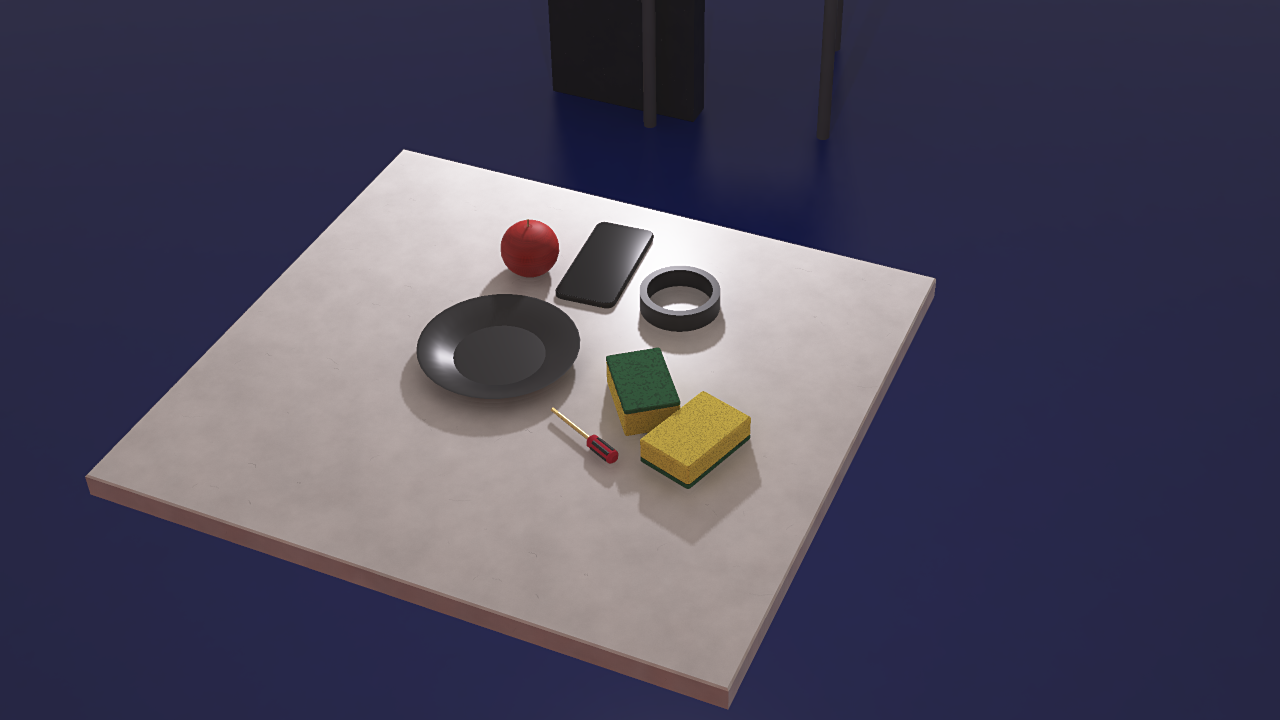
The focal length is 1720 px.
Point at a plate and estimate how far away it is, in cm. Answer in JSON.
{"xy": [498, 346], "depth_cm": 193.5}
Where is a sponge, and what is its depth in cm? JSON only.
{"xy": [641, 389], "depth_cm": 182.4}
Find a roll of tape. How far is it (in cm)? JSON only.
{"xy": [675, 316], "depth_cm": 194.2}
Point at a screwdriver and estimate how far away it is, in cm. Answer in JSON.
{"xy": [593, 441], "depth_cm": 179.6}
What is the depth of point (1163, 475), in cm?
293.0
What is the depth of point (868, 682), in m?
2.600
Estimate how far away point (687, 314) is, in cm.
194.1
